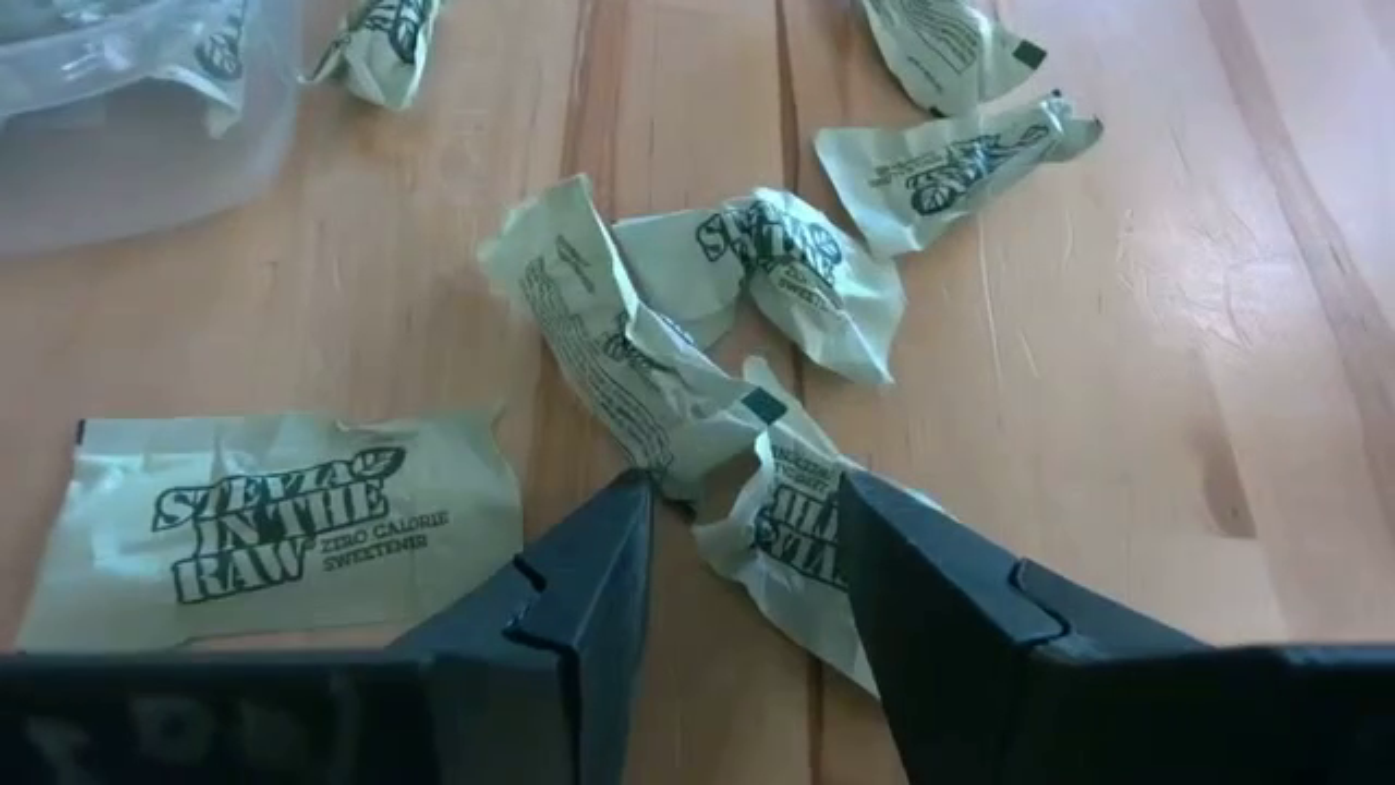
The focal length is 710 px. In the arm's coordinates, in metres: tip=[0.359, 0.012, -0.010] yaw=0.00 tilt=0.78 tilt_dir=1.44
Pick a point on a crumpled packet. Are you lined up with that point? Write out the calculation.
Crumpled packet: at (794, 513)
Going straight down, the gripper lands at: (761, 510)
Error right in the picture: about 0.005 m
Error up in the picture: about 0.000 m
Picture right, in the arm's axes = (cos(yaw), sin(yaw)) = (cos(0.00), sin(0.00)) = (1.000, 0.000)
Picture up, in the arm's axes = (-sin(yaw), cos(yaw)) = (0.000, 1.000)
Move = error right * picture right + error up * picture up = 0.005 * (1.000, 0.000) + 0.000 * (0.000, 1.000) = (0.005, 0.000) m
Goal = tip + move = (0.359, 0.012) + (0.005, 0.000) = (0.364, 0.012) m
Distance to move = sqrt(0.005^2 + 0.000^2) = 0.005 m
Lined up (within 0.02 m)? 0.005 < 0.02, so yes
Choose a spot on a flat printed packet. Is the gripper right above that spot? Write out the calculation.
Flat printed packet: at (295, 524)
Going straight down, the gripper lands at: (761, 510)
Error right in the picture: about -0.067 m
Error up in the picture: about -0.005 m
Picture right, in the arm's axes = (cos(yaw), sin(yaw)) = (cos(0.00), sin(0.00)) = (1.000, 0.000)
Picture up, in the arm's axes = (-sin(yaw), cos(yaw)) = (0.000, 1.000)
Move = error right * picture right + error up * picture up = -0.067 * (1.000, 0.000) + (-0.005) * (0.000, 1.000) = (-0.067, -0.005) m
Goal = tip + move = (0.359, 0.012) + (-0.067, -0.005) = (0.292, 0.007) m
Distance to move = sqrt((-0.067)^2 + (-0.005)^2) = 0.067 m
Lined up (within 0.02 m)? 0.067 >= 0.02, so no
